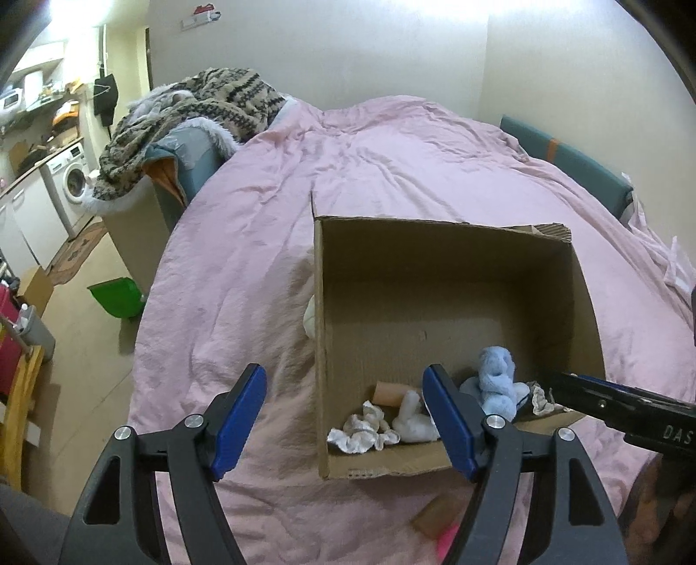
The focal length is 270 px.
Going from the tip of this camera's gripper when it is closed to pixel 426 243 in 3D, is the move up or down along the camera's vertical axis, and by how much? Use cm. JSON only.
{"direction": "up", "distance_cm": 8.2}

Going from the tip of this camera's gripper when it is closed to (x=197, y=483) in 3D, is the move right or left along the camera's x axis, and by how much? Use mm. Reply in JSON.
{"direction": "left", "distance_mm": 37}

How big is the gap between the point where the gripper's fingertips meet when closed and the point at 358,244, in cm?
12.8

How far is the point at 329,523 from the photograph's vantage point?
0.163 metres

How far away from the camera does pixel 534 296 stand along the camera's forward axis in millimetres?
291

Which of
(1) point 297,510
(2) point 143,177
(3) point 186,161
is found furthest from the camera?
(2) point 143,177

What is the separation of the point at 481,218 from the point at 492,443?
1.906 ft

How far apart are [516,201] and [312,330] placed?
715 millimetres

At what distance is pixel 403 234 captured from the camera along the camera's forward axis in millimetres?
220

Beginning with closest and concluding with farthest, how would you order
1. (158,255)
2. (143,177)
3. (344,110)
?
1. (143,177)
2. (158,255)
3. (344,110)

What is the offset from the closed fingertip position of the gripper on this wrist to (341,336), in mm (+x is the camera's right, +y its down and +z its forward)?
(-3, 7, 140)

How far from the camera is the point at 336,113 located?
47.43 inches

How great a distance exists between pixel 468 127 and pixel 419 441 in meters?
1.402

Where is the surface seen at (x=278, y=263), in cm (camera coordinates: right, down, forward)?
(-9.7, -4.6, 38.0)

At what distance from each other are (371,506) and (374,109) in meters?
1.523

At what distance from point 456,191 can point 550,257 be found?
1.504 ft

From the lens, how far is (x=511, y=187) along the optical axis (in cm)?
72.0

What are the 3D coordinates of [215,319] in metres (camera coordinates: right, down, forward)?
(-0.160, 0.029, 0.302)

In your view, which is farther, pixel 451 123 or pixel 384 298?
pixel 451 123

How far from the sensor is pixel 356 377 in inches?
9.99

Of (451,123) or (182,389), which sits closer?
(182,389)

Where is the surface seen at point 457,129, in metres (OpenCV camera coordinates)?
(0.556, -0.819, 1.050)

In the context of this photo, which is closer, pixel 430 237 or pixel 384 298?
pixel 430 237

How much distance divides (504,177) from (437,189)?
413mm

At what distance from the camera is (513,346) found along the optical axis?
10.85 inches

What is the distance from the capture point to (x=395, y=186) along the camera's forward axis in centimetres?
64.2

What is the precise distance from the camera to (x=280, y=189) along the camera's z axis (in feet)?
1.719
